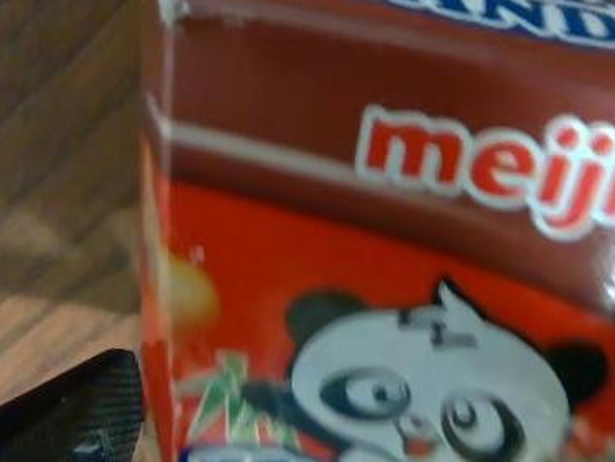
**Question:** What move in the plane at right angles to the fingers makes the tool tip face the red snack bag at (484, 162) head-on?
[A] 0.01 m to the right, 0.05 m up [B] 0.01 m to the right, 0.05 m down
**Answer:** [A] 0.01 m to the right, 0.05 m up

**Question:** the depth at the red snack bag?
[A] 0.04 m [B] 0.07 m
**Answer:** [A] 0.04 m

